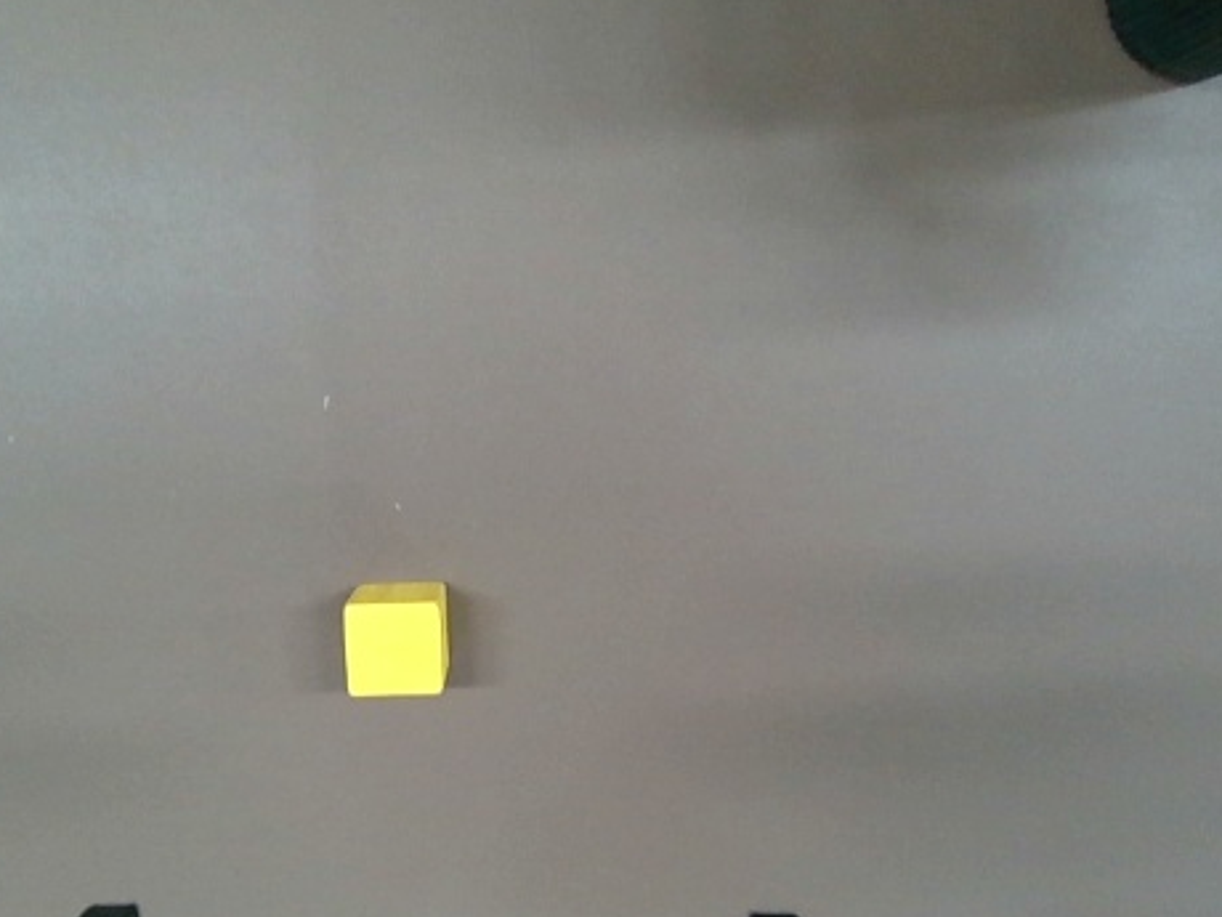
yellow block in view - Y
